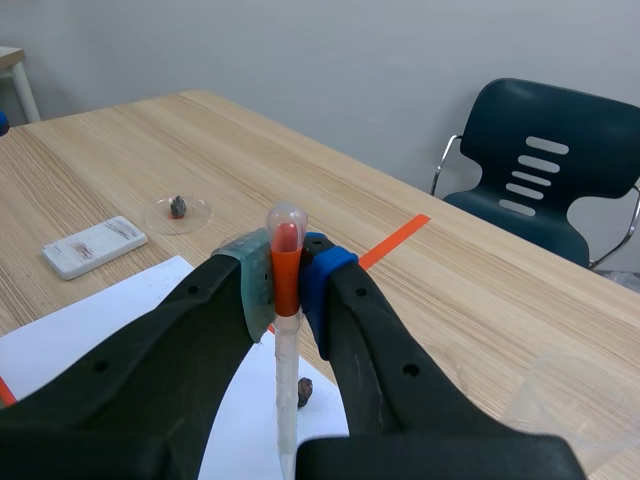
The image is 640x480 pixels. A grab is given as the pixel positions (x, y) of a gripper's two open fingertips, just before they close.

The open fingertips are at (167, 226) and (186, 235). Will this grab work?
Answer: No

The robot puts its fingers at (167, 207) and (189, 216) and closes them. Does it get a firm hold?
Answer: Yes

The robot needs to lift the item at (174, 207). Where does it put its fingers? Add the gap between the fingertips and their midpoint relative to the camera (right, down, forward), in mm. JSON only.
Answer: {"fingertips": [[163, 213], [193, 209]], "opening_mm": 41, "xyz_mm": [-209, -37, 554]}

